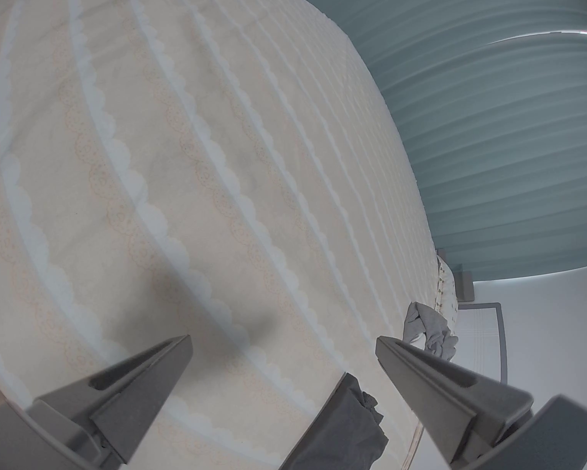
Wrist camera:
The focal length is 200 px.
Judge whether the point at 131,345 lies more than 0.19 metres away from the camera.
nope
What is the depth value of the point at 438,270 in m? Reply in plain English.
Maybe 1.124 metres.
What depth would a depth sensor at the camera report for the point at 394,129 in m? Reply in plain English.
It's roughly 0.898 metres from the lens.
Which has more distance from the camera: the point at 287,401 or the point at 328,336? Reply in plain English.
The point at 328,336, it's more distant.
At what distance from the camera does the point at 305,221 appear in m? Reply in plain English.
About 0.238 metres.
depth from camera for the point at 295,154
Measure in m. Reply in plain English.
It's roughly 0.248 metres from the lens.
How far is the point at 131,345 located from the point at 328,336 in m? Reply in plain English.
~0.216 metres
